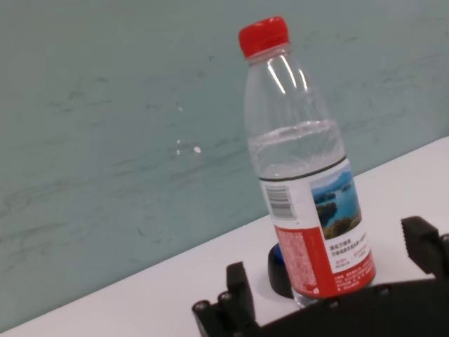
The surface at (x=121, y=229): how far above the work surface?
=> Around 6.1 cm.
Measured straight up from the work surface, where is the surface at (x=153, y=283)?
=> Around 0.0 cm.
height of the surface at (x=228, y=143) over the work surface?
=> Around 11.8 cm.
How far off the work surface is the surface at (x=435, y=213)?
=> Around 0.0 cm.
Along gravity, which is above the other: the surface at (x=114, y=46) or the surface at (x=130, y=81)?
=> The surface at (x=114, y=46).
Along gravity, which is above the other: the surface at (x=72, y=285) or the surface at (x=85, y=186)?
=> The surface at (x=85, y=186).
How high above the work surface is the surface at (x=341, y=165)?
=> Around 12.6 cm.
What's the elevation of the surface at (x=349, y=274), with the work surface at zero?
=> Around 5.4 cm.
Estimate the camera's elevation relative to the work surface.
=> Around 20.2 cm.
